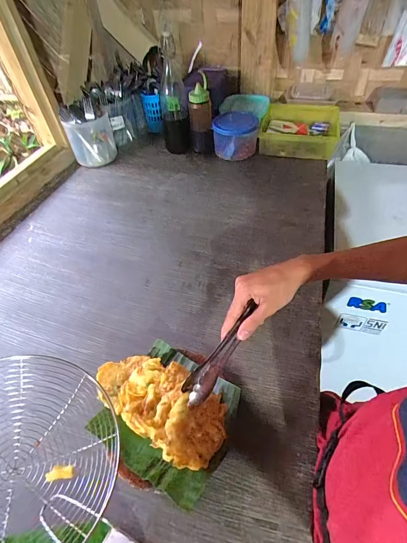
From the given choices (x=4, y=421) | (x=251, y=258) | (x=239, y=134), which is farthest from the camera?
(x=239, y=134)

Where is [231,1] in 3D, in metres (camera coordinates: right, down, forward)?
(0.084, -0.800, 0.884)

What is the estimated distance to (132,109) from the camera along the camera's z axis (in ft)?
3.307

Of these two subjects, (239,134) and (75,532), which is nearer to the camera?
(75,532)

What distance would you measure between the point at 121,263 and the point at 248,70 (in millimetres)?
897

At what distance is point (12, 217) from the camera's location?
2.651ft

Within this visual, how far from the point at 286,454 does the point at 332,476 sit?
7.7 cm

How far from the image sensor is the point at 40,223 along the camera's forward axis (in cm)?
78.9

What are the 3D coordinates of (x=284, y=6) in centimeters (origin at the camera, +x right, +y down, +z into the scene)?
(21.3, -70.2, 78.9)

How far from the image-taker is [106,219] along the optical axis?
0.784m

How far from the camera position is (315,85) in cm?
107.9

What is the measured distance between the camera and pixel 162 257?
2.222 feet

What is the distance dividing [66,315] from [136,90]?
80.0 cm

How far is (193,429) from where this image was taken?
14.99 inches

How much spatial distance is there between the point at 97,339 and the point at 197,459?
27.7cm

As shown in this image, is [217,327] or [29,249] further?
[29,249]

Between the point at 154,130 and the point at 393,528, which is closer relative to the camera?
the point at 393,528

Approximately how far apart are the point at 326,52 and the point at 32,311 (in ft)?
3.893

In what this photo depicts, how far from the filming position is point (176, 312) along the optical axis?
1.885 feet

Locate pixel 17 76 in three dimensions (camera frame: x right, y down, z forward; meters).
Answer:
(-0.504, -0.526, 0.805)

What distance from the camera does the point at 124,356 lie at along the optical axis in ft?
1.705

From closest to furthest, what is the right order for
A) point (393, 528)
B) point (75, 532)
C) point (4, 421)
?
point (393, 528) < point (75, 532) < point (4, 421)

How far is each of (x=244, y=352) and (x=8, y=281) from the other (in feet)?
1.734
